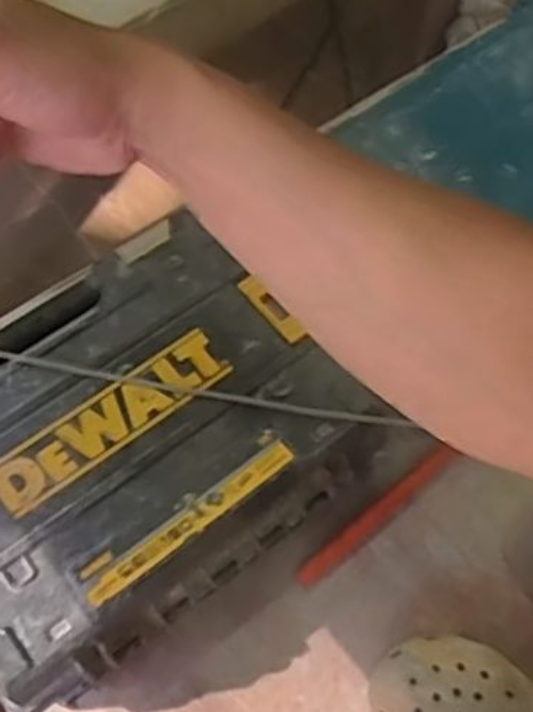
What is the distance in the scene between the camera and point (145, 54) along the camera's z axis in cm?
34.8

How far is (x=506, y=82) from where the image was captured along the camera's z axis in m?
0.929

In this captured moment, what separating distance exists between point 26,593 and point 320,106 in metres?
1.036

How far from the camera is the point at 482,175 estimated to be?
0.877 m

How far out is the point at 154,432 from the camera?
735mm

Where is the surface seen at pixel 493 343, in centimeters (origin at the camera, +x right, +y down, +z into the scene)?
(9.2, -0.5, 33.3)

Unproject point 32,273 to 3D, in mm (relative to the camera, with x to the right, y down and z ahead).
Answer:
(-393, -137, 1389)

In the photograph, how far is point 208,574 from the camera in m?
0.723

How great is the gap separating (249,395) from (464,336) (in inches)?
16.76

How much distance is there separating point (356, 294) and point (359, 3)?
1.083 meters

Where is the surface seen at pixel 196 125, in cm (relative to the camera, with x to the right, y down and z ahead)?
(-3.0, -9.8, 35.5)

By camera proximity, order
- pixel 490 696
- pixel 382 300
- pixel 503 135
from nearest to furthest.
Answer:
pixel 382 300
pixel 490 696
pixel 503 135

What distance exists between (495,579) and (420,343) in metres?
0.523

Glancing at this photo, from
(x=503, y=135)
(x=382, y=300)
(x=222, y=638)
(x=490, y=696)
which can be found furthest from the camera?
(x=503, y=135)

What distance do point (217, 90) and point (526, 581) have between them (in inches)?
24.02

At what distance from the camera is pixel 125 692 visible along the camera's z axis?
74.2cm

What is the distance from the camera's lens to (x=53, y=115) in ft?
1.125

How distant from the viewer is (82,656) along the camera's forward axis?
2.160 ft

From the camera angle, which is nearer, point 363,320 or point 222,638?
point 363,320

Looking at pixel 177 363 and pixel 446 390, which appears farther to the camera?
pixel 177 363

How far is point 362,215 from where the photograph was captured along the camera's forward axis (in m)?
0.348

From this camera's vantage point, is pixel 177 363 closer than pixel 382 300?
No

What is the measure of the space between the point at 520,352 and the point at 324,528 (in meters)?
0.496
